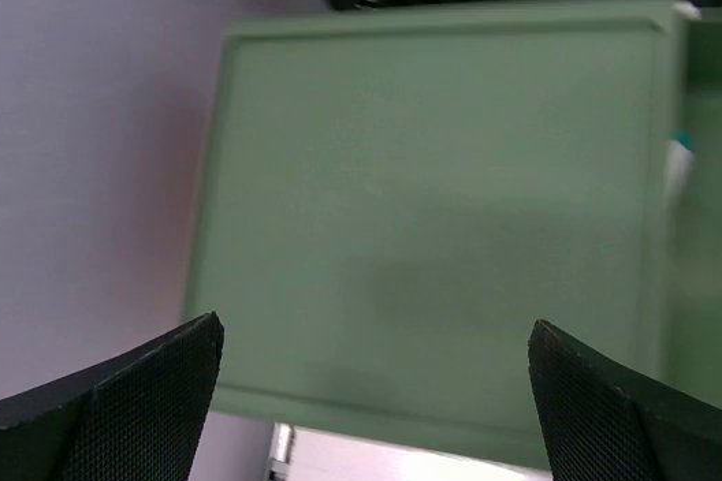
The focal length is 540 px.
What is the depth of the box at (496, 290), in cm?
21.6
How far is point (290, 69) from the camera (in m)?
0.25
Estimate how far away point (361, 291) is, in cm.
22.3
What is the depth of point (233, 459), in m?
0.46
